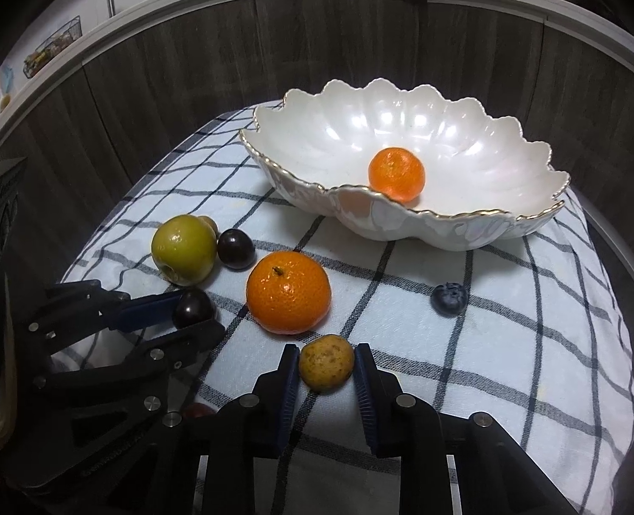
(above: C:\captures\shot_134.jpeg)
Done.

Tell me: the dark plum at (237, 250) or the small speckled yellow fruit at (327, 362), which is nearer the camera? the small speckled yellow fruit
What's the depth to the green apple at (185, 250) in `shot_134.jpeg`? approximately 147mm
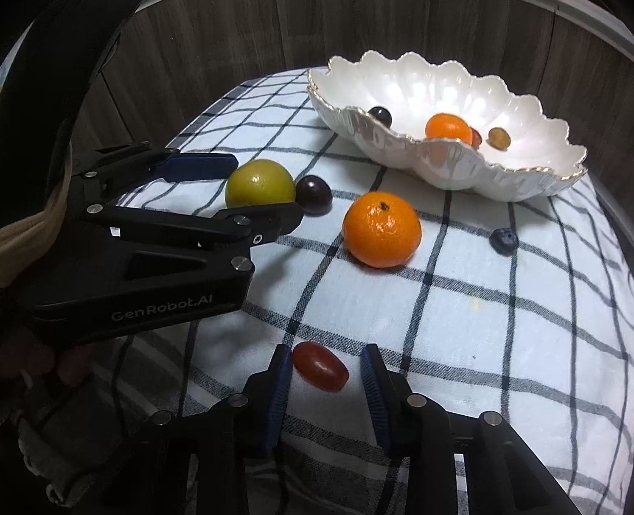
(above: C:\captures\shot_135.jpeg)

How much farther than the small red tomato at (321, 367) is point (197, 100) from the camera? approximately 366mm
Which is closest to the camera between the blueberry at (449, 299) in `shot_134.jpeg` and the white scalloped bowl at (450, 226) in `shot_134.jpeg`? the white scalloped bowl
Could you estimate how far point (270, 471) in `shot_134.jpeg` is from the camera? approximately 92mm
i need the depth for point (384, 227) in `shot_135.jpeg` approximately 135mm
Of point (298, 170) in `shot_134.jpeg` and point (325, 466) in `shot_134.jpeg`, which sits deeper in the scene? point (298, 170) in `shot_134.jpeg`
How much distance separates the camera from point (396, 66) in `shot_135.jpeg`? approximately 270mm
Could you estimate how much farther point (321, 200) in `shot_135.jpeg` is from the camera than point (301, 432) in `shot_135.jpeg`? approximately 72mm
